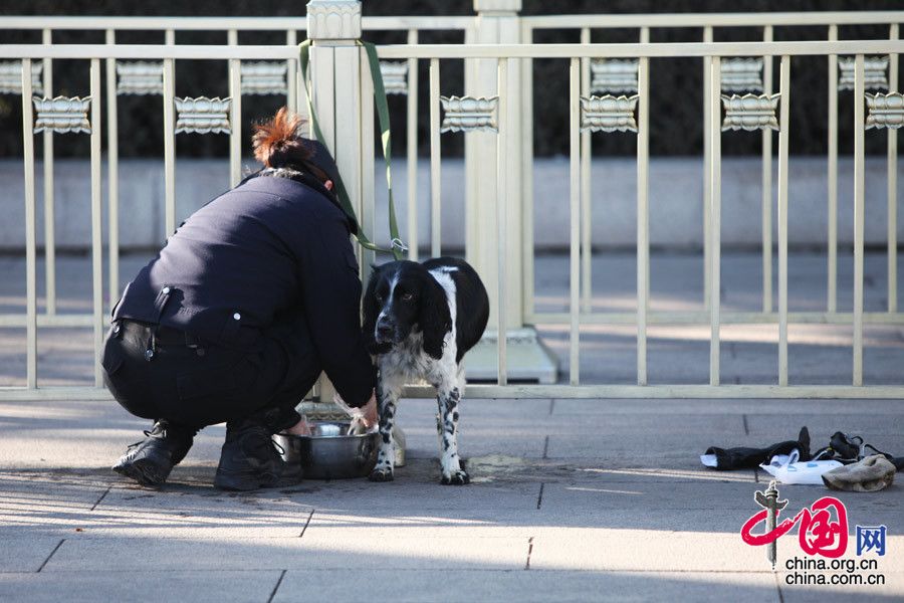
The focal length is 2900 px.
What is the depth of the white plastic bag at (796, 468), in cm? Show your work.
Endpoints: (760, 465), (843, 465)
True size ≈ 28.2 cm
Size in the image = 843 − 760 = 83 px
Distance = focal length × true size / size in the image = 2900 × 28.2 / 83 = 985.3 cm
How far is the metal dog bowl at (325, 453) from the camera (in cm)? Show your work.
Endpoints: (274, 442), (378, 442)
True size ≈ 36.6 cm
Size in the image = 378 − 274 = 104 px
Distance = focal length × true size / size in the image = 2900 × 36.6 / 104 = 1020.6 cm
